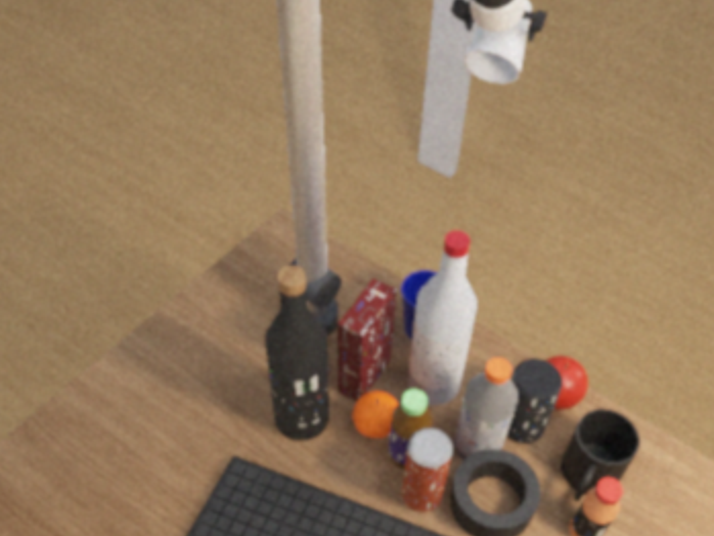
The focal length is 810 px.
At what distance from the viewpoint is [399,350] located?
1.211m

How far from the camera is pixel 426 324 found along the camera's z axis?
3.365ft

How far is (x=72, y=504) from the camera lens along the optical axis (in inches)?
41.03

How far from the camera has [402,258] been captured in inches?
96.58

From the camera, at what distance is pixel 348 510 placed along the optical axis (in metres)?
1.021

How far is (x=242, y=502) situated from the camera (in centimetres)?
102.8

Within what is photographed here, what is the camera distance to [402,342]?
1.221m

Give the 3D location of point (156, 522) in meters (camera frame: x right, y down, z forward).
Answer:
(-0.254, 0.323, 1.026)

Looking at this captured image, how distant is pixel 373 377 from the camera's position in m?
1.151

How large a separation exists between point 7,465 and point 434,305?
597 mm

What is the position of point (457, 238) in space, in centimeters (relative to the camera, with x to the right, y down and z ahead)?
(11.7, -3.4, 95.0)

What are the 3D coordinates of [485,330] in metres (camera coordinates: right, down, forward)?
(0.198, 0.095, 1.239)

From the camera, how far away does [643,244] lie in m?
2.514
